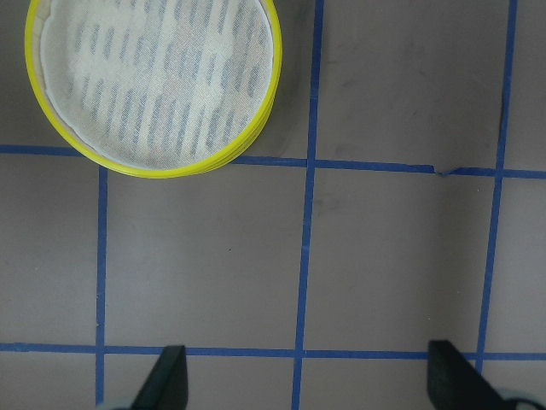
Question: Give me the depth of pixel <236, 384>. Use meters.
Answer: 0.498 meters.

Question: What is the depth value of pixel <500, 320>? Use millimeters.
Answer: 510 millimeters.

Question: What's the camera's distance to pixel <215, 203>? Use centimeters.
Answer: 47.4 centimeters.

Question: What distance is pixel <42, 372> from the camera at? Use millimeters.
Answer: 482 millimeters.

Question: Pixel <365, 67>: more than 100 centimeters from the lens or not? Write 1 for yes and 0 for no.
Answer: 0

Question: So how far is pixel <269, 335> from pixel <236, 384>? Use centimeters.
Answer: 7.6 centimeters.

